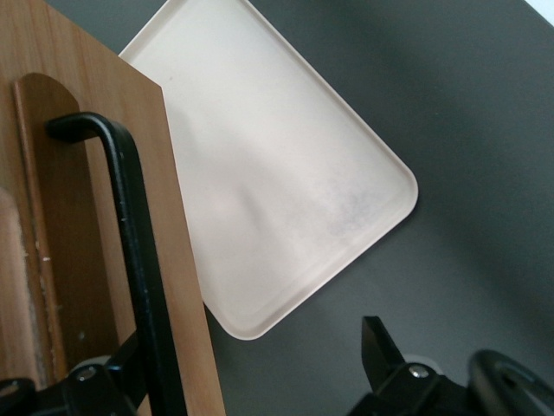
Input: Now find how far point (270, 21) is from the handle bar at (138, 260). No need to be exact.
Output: Around 36 centimeters
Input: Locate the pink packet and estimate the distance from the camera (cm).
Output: This photo doesn't show any pink packet.
